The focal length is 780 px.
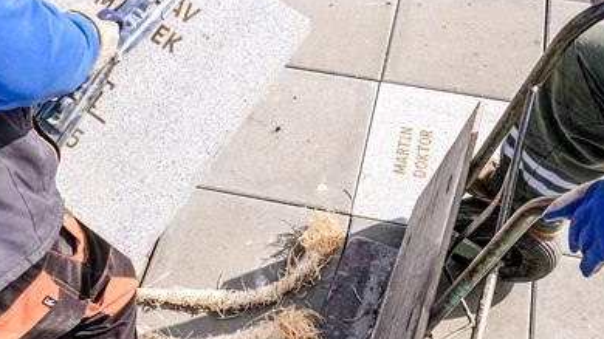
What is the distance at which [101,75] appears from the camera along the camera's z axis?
3.58 m

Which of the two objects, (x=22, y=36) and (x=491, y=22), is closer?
(x=22, y=36)

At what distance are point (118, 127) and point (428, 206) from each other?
1567 millimetres

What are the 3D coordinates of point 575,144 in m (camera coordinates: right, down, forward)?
(0.96, -0.09, 2.78)

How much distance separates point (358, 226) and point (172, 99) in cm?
105

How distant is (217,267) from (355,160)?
0.84m

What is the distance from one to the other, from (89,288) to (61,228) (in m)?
0.23

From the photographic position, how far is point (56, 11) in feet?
6.27

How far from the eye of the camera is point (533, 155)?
2938 mm

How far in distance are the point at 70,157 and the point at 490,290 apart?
6.54 feet

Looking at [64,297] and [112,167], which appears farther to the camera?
[112,167]

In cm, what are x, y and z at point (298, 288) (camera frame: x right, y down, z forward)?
(-2, 52, 337)

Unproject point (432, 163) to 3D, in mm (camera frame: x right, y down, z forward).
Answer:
(620, -29, 3734)

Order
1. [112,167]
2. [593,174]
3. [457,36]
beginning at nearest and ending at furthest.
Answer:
[593,174] → [112,167] → [457,36]

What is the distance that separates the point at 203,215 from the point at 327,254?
2.04ft

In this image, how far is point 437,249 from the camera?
228cm

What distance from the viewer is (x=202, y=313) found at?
3.34 meters

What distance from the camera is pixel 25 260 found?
2008mm

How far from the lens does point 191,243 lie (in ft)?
11.6

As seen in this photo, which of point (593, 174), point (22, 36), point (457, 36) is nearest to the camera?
point (22, 36)

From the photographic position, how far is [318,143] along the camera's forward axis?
12.5 ft

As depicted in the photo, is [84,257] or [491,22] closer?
[84,257]

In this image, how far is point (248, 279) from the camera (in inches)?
135
